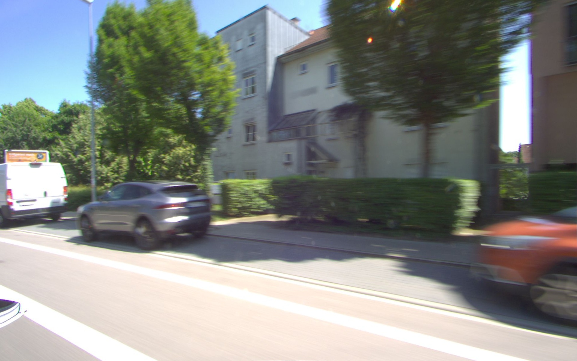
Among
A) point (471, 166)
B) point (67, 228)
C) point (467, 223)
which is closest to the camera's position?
point (467, 223)

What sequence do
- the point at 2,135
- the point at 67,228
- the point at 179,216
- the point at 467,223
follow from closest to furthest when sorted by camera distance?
the point at 179,216
the point at 467,223
the point at 67,228
the point at 2,135

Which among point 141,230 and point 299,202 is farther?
point 299,202

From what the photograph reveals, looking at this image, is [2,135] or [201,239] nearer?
[201,239]

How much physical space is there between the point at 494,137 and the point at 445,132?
394 centimetres

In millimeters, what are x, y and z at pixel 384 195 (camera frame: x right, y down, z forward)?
(2530, 239, 7817)

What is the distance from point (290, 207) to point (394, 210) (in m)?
3.18

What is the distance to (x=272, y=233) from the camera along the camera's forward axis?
8612 millimetres

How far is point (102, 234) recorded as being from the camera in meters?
9.27

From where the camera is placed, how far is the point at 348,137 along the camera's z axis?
51.0 ft

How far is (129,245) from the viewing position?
7668 mm

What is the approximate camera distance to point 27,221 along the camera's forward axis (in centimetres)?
1258

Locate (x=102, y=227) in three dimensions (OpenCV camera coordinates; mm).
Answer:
(-5054, 1086, 8021)

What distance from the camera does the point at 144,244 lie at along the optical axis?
23.4 ft

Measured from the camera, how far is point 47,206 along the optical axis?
40.7 feet

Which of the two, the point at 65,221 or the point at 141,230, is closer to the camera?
the point at 141,230

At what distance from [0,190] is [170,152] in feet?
65.8

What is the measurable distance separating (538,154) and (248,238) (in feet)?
35.6

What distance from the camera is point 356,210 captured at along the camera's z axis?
27.0 ft

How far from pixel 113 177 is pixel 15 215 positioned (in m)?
16.5

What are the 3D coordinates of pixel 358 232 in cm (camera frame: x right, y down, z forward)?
(198, 126, 836)

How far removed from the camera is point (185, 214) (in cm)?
716

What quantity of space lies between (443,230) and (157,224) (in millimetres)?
7128
